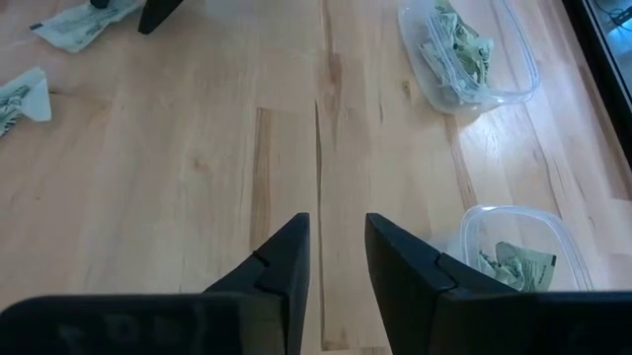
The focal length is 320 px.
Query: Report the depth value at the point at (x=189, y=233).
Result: 7 in
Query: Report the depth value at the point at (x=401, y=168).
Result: 10 in
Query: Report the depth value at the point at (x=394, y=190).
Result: 9 in
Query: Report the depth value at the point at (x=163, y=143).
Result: 8 in
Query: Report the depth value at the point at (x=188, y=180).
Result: 8 in
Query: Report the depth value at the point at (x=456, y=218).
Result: 10 in
